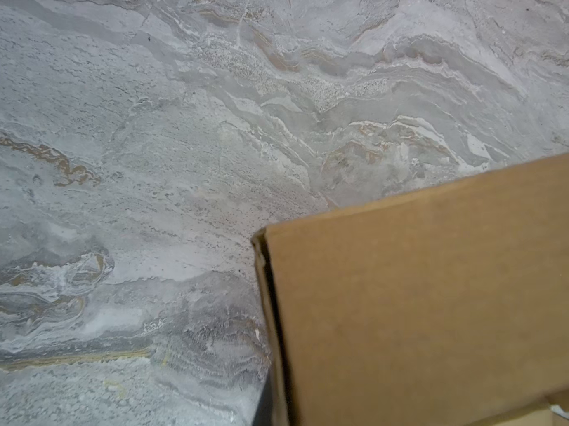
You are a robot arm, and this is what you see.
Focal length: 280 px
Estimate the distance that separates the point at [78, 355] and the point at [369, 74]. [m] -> 0.324 meters.
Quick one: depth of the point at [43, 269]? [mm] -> 183 millimeters.
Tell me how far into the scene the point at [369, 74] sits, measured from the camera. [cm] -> 28.2 centimeters.
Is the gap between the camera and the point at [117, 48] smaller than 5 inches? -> No.
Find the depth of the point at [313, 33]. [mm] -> 273 millimeters.
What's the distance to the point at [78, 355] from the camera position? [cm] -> 17.9 centimeters.
